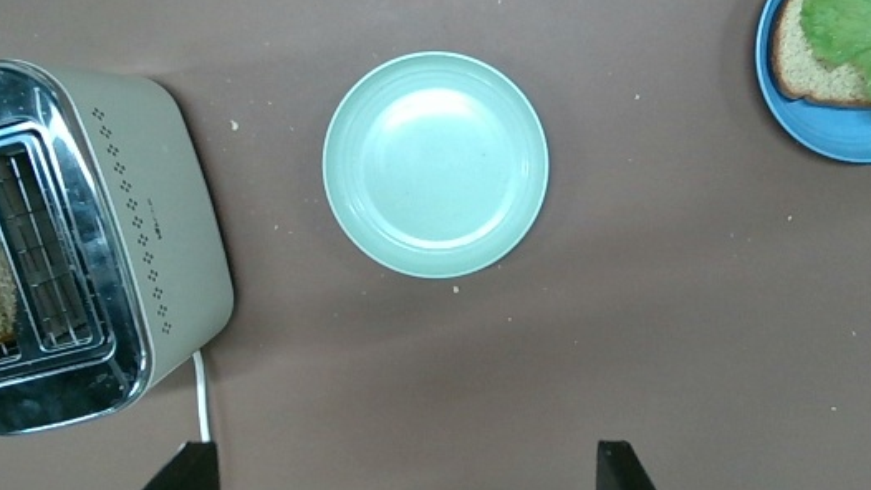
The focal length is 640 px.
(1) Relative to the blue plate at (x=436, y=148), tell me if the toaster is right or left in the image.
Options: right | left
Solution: left
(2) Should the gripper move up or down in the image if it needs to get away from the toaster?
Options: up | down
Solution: down
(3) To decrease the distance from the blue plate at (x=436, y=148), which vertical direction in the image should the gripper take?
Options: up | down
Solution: up
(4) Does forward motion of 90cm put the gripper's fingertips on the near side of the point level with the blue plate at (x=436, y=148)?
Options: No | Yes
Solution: No
